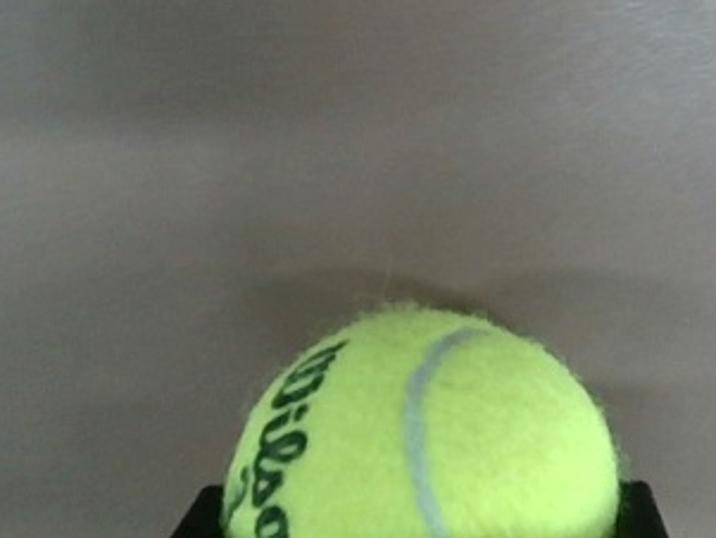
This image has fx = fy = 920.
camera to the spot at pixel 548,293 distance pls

Approximately 170 mm

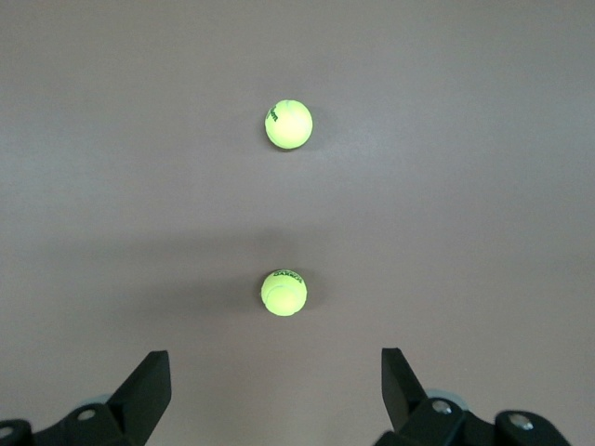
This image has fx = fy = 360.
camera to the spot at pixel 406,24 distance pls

Approximately 529 mm

